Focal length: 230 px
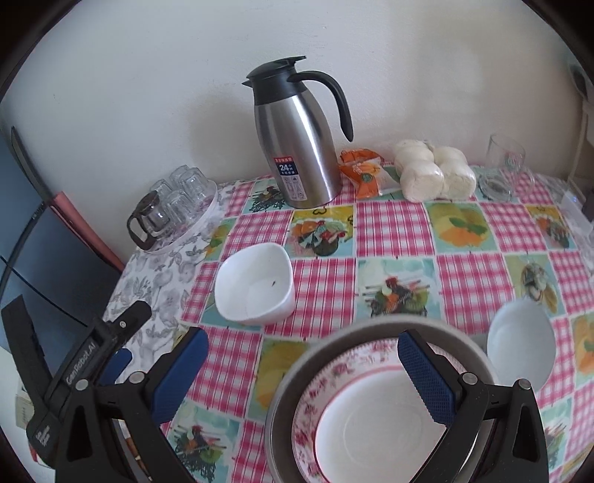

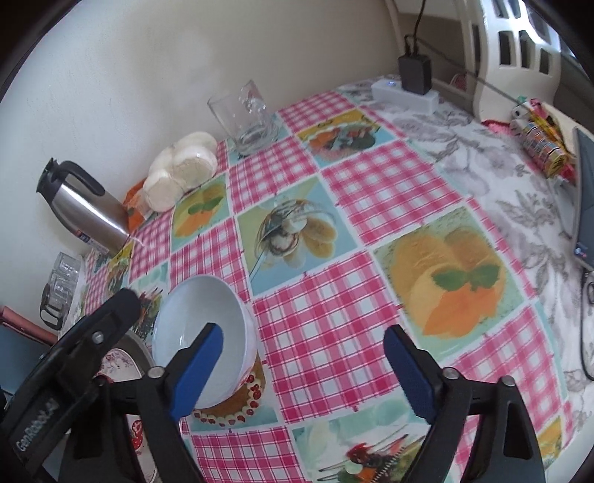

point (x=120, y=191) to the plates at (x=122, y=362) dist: 469 millimetres
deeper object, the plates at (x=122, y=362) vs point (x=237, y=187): Point (x=237, y=187)
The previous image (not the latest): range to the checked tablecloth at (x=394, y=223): 350 millimetres
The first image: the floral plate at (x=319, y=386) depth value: 200 millimetres
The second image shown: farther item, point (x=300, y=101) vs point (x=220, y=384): Point (x=300, y=101)
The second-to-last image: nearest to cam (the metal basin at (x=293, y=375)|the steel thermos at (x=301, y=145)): The metal basin
